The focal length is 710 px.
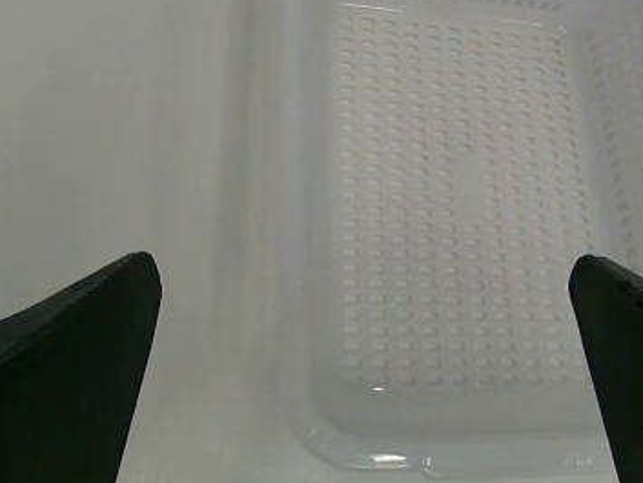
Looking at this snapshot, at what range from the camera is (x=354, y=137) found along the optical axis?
45.8 centimetres

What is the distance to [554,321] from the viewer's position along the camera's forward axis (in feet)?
1.44

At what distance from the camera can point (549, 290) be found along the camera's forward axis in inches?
17.50

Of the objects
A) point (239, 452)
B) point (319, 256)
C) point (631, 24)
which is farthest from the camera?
point (631, 24)

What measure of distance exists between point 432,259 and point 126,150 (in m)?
0.20

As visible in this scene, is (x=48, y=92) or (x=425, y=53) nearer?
(x=48, y=92)

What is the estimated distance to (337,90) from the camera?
0.47 meters

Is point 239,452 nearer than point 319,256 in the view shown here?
Yes

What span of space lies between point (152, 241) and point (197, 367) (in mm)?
77

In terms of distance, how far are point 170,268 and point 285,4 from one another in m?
0.16

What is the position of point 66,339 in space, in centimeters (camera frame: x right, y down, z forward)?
(-3.7, 1.4, 10.9)

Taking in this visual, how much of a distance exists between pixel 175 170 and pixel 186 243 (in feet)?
0.15

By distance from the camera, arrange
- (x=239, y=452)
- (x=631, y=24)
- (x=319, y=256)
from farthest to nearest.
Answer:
(x=631, y=24)
(x=319, y=256)
(x=239, y=452)

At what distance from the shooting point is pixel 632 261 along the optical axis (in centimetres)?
44.2

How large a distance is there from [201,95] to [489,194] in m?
0.20

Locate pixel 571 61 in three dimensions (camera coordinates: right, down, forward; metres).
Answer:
(0.185, -0.134, 0.506)

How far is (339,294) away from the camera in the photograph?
423 mm

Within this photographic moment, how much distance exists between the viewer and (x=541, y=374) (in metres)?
0.42

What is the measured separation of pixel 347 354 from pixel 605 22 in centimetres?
29.7

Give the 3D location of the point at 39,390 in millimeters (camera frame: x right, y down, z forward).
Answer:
(-38, 20, 101)

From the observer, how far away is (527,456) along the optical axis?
1.020ft

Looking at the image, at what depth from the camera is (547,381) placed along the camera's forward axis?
1.391 feet

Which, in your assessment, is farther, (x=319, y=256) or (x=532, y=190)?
(x=532, y=190)
